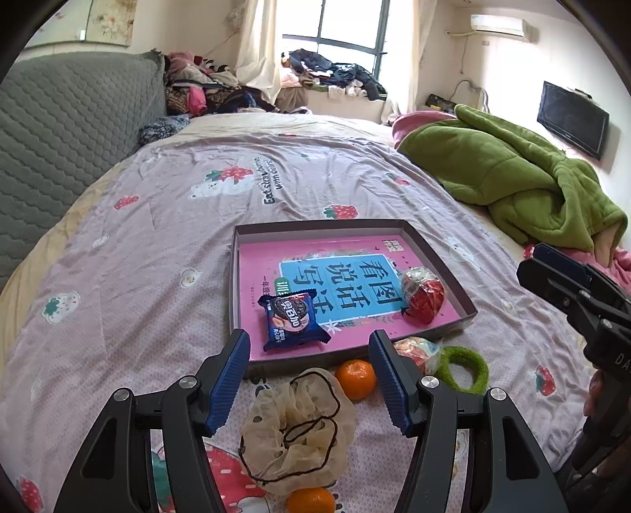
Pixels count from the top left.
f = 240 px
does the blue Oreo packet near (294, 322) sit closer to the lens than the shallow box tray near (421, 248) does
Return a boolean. true
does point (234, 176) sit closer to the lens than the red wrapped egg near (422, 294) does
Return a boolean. false
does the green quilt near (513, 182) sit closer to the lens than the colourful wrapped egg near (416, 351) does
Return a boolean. false
